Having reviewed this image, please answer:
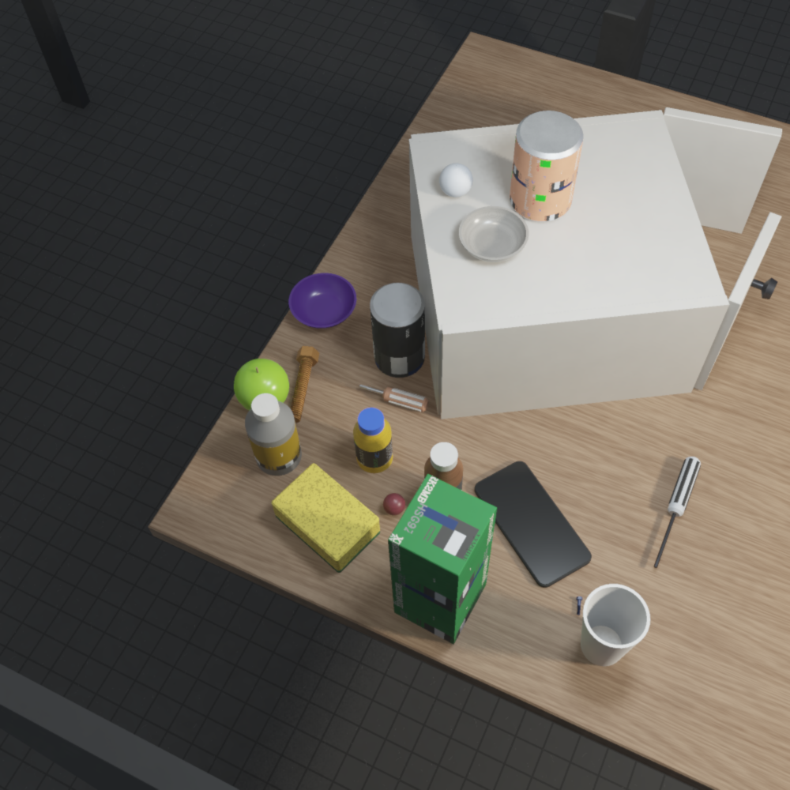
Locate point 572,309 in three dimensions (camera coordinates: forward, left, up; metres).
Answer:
(1.105, -0.197, 0.095)

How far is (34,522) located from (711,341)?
1600 millimetres

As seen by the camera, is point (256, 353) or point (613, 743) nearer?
point (613, 743)

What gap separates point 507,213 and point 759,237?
0.292 m

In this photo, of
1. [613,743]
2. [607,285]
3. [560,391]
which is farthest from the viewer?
[560,391]

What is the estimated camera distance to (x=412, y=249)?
1395mm

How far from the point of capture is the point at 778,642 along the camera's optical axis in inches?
43.03

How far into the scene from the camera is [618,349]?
3.794 ft

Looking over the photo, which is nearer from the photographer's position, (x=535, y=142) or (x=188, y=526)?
(x=535, y=142)

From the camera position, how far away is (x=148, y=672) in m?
2.021

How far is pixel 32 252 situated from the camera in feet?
8.543

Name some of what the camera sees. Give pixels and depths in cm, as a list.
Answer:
- bottle [373, 441]: 115.4 cm
- bowl [494, 234]: 115.9 cm

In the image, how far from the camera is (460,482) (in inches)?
44.38

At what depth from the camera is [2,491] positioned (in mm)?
2243

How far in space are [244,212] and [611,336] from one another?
1709 mm

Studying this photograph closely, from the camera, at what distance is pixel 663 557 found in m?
1.148

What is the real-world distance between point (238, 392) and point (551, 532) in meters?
0.414

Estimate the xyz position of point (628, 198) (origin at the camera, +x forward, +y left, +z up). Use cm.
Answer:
(118.6, -27.8, 23.4)
